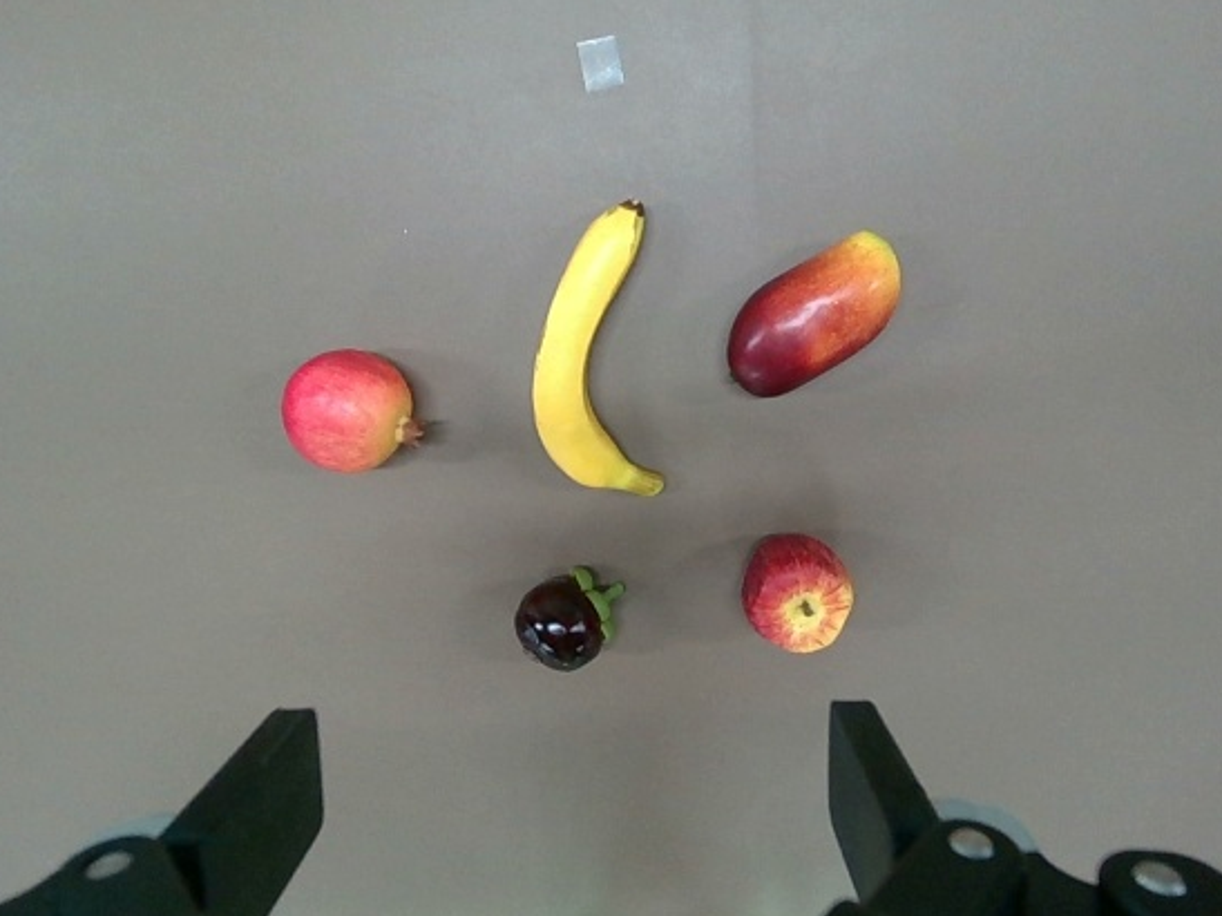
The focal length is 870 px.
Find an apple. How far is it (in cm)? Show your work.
Pixel: (798, 595)
Endpoints: (797, 535), (797, 651)
Size in the image = 651 - 535 = 116 px
Actual size: about 7.2 cm
Depth = focal length * actual size / size in the image = 870 * 7.2 / 116 = 54.0 cm
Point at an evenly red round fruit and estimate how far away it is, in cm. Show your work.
Pixel: (347, 405)
Endpoints: (286, 431), (408, 390)
Size in the image = sqrt((408 - 286)^2 + (431 - 390)^2) = 129 px
Actual size: about 7.7 cm
Depth = focal length * actual size / size in the image = 870 * 7.7 / 129 = 51.9 cm
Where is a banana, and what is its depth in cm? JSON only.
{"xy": [575, 439], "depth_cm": 54.7}
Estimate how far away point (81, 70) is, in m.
0.546
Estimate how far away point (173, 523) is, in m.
0.608
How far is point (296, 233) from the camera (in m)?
0.561
